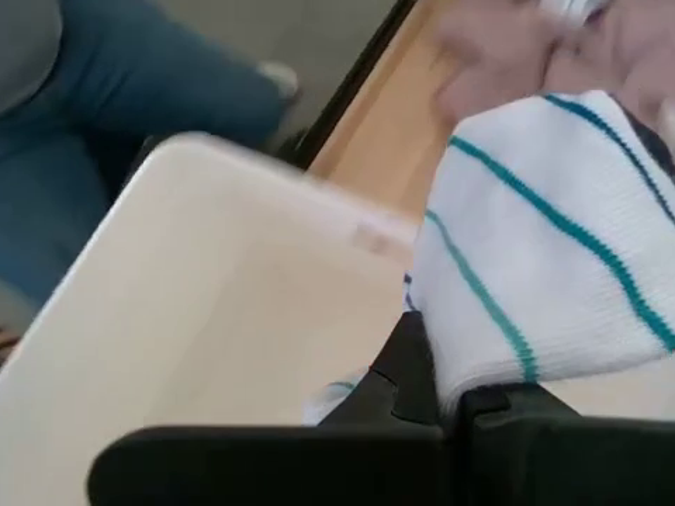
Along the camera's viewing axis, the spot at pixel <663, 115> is 42.1 cm out.
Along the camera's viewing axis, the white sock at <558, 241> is 8.5 cm out.
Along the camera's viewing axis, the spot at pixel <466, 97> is 47.4 cm out.
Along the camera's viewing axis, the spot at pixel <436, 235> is 10.3 cm out.
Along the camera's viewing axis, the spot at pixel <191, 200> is 27.7 cm out.
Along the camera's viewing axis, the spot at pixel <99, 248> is 23.4 cm out.
